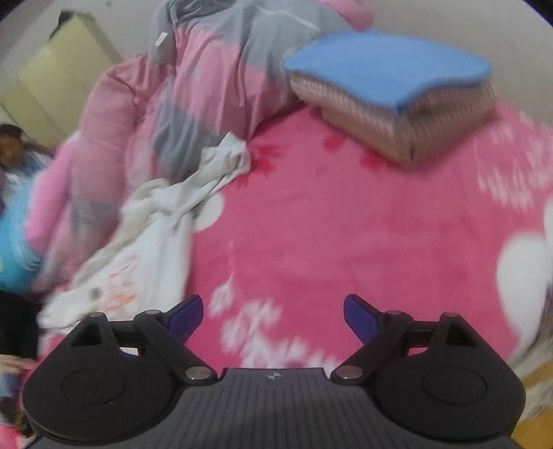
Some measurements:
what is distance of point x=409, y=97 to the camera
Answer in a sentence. I'd say 204 mm.
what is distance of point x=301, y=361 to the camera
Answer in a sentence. I'd say 214 mm.
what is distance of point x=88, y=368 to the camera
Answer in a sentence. I'd say 48 mm.
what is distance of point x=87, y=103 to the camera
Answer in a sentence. I'd say 452 mm.
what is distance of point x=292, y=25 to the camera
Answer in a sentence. I'd say 396 mm.
